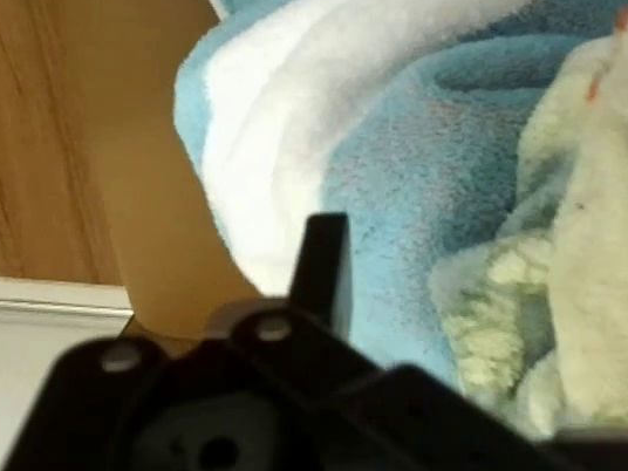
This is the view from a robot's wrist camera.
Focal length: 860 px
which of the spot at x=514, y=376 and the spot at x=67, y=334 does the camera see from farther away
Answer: The spot at x=67, y=334
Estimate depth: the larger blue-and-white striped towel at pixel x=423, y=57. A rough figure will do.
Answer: 26 centimeters
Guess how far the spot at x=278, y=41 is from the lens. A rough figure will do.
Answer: 29 centimeters
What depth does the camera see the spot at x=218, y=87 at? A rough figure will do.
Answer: 31 centimeters
